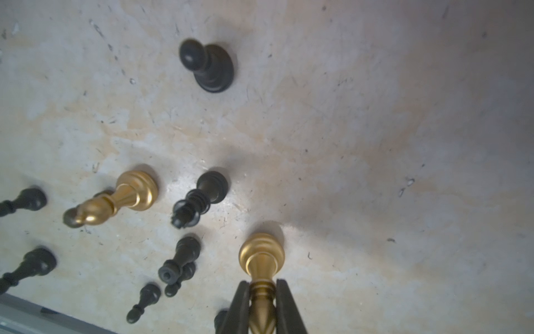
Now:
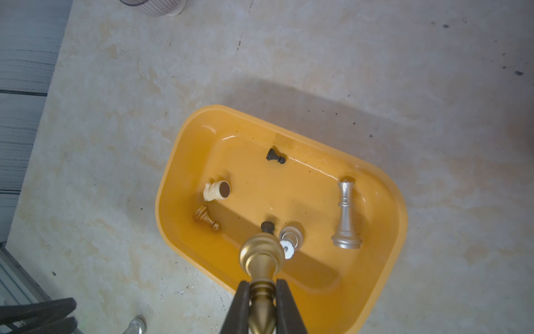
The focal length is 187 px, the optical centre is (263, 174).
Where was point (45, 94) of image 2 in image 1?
out of view
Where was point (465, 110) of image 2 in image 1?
out of view
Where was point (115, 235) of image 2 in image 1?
out of view
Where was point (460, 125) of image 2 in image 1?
out of view
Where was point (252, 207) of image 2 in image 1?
out of view
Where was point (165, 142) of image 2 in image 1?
out of view
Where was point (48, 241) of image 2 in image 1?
out of view
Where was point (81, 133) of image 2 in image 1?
out of view
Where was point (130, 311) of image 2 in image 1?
out of view
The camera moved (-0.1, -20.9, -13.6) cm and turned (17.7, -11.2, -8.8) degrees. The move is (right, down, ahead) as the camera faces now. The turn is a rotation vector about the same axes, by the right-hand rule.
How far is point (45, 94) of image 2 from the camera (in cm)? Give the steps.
Same point in image 1: out of view, so can't triangulate
Depth by eye: about 43.7 cm
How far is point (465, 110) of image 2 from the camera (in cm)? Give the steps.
Same point in image 1: out of view, so can't triangulate
Depth by eye: about 19.4 cm
